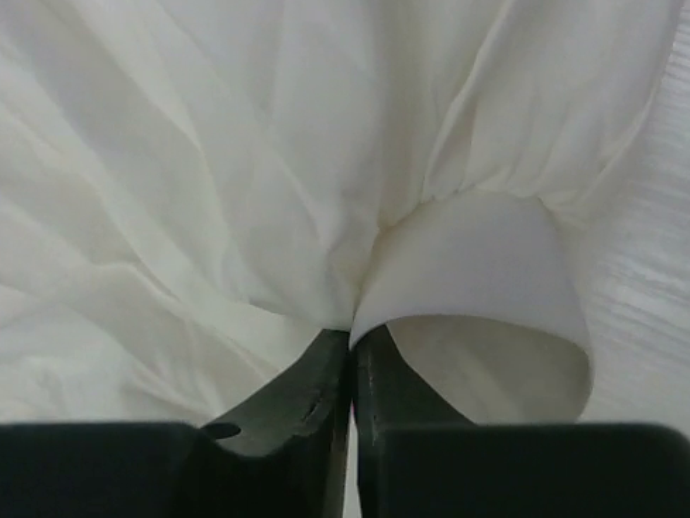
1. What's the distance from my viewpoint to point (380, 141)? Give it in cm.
13.1 centimetres.
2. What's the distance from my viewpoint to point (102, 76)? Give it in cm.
15.3 centimetres.
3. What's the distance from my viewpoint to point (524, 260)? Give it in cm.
12.7 centimetres.
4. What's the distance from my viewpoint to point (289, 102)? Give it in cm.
13.7 centimetres.
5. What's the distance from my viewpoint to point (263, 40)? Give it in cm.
13.5 centimetres.
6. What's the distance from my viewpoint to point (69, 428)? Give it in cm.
3.5 centimetres.
